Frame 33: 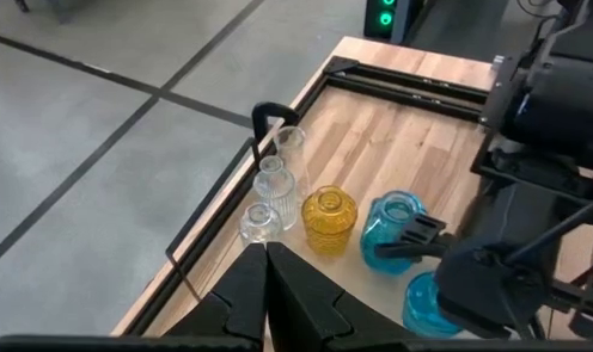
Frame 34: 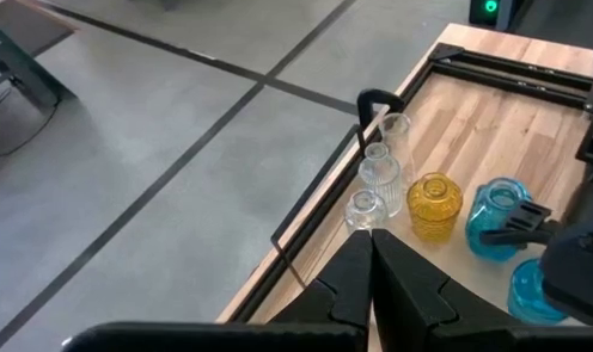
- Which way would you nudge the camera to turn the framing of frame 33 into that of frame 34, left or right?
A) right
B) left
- B
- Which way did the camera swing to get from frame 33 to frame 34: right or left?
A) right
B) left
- B
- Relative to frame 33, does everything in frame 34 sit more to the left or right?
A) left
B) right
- B
